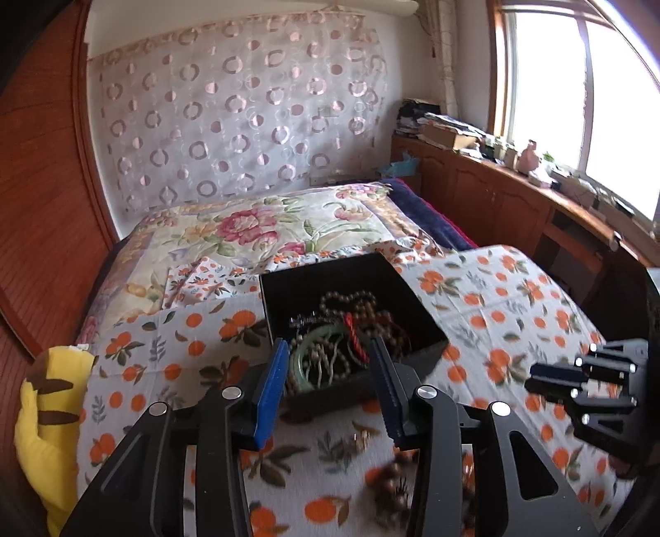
Q1. How far is the spot at column 219, row 117 from me, looking through this camera? Measure in cm. Format: JSON
A1. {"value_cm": 143.9}

Q2. Could you estimate how much farther the spot at column 295, row 81 is from the camera than the spot at column 180, row 339? Measure in cm. Format: JSON
A2. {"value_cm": 120.4}

Q3. The spot at column 119, row 222 — depth? Measure in cm. Format: JSON
A3. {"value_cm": 155.0}

Q4. Estimate the true distance between the spot at column 157, row 97 and the spot at column 180, row 339. Measure in cm. Format: JSON
A4. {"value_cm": 197.2}

